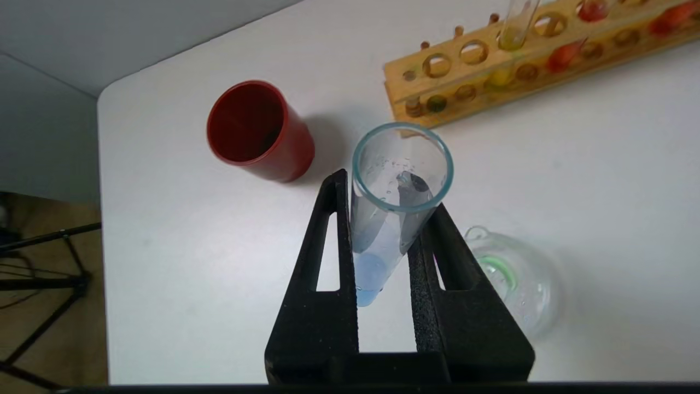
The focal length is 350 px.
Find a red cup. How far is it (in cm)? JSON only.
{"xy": [261, 141], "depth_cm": 39.8}
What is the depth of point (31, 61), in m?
0.43
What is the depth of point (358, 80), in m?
0.40
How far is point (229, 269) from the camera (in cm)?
39.3
